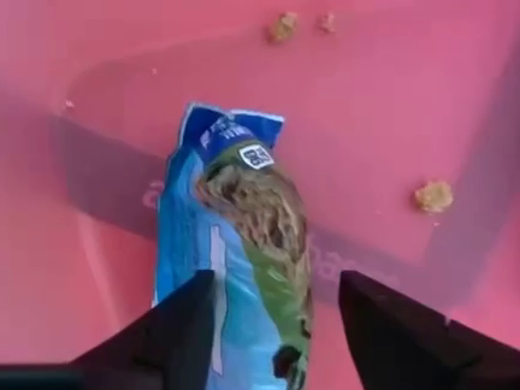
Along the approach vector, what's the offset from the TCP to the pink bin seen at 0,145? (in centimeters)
The pink bin seen at 0,145: 1.9 cm.
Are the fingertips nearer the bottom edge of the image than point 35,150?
Yes.
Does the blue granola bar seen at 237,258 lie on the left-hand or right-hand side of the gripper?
My answer: left.
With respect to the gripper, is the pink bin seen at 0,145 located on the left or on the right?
Left, judging by the image.
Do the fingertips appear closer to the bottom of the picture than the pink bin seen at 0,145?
Yes.
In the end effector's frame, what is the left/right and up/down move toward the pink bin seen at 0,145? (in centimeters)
The gripper should go 8.2 cm left and 3.6 cm up.
